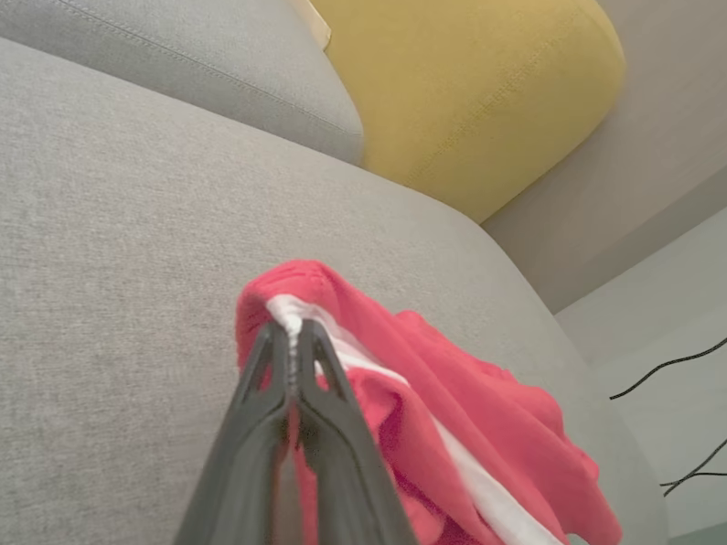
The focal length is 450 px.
Is the point at [74, 250] nearer to the point the photo was taken from than the point at [703, 63]? Answer yes or no.
Answer: Yes.
What's the distance to the point at [31, 500] from the camera position?
Answer: 11 centimeters.
When you look at this photo, can you tell me which of the two, the point at [603, 408] or the point at [441, 153], is positioned farther away from the camera that took it?
Answer: The point at [441, 153].
Depth check: is the point at [375, 350] in front of the point at [445, 197] from the camera's point of view? Answer yes or no.
Answer: Yes.
Now find how far the point at [445, 197] is from the point at [703, 63].
Answer: 46 centimeters.
